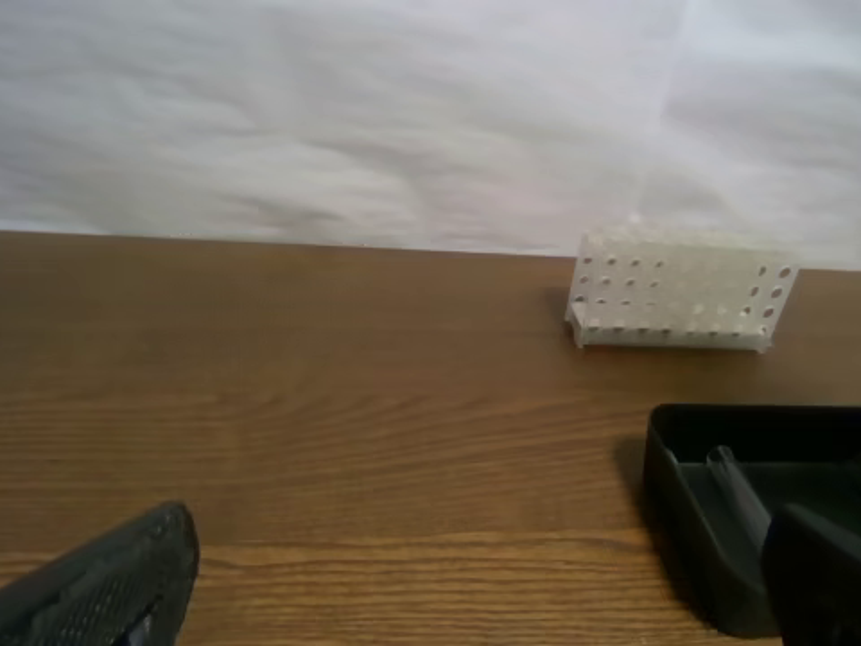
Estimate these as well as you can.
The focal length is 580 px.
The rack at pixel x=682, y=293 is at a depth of 48.7 centimetres.
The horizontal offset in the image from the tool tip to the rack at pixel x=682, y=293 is 16.2 centimetres right.
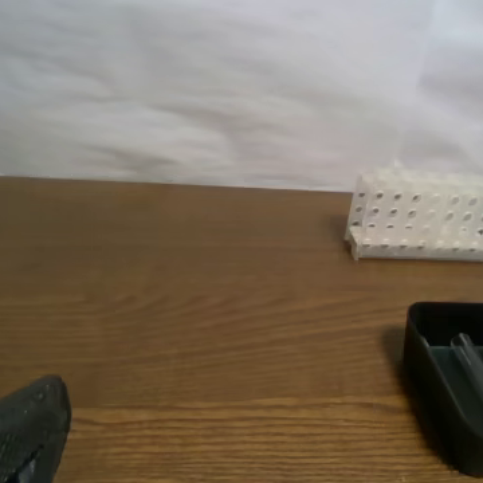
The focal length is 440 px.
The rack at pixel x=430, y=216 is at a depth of 48.6 centimetres.
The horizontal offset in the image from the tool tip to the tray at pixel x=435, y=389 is 10.6 centimetres right.
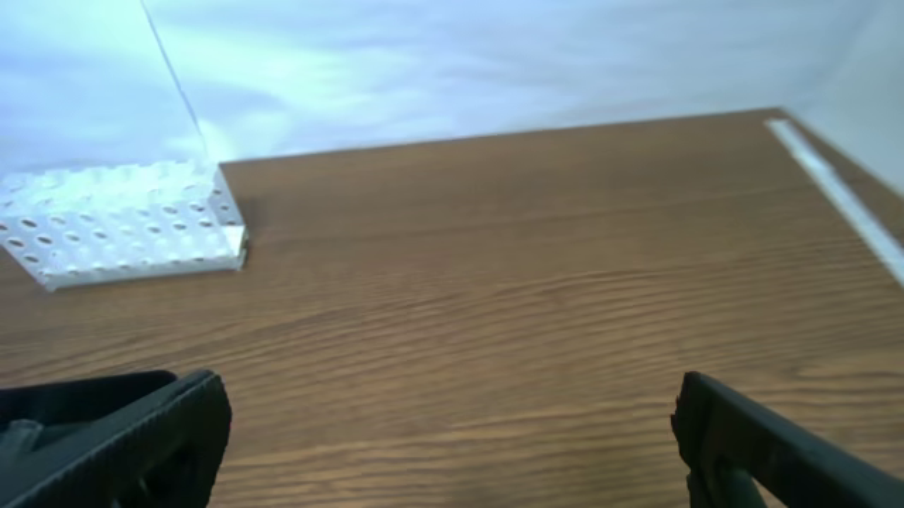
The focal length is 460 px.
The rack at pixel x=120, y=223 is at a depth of 39.1 centimetres.
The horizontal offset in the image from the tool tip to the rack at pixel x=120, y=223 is 30.1 centimetres left.
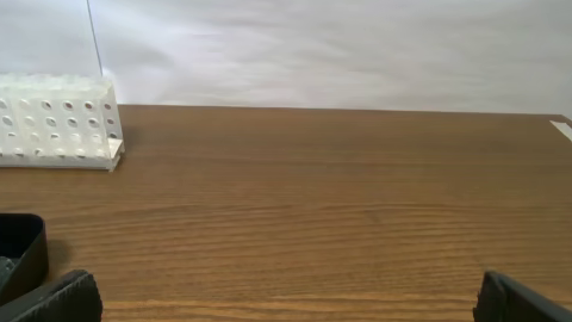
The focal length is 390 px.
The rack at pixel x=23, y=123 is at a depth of 41.4 centimetres.
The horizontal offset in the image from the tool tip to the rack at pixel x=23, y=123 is 30.4 centimetres left.
